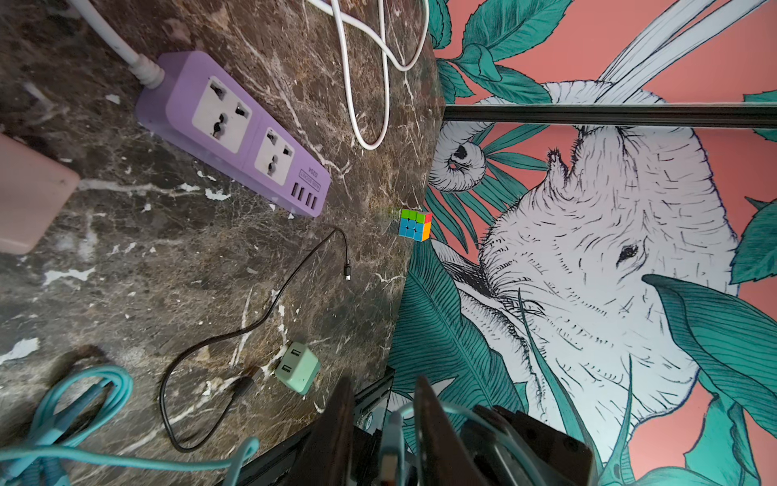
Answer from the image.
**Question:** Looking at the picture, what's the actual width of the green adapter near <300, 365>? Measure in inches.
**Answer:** Around 1.9 inches, I'd say.

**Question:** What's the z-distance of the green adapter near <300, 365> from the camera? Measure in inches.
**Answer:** 12.4 inches, roughly.

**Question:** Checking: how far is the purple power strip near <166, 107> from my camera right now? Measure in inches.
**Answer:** The depth is 5.9 inches.

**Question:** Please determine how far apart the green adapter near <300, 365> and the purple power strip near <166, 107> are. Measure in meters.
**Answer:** It comes to 0.266 meters.

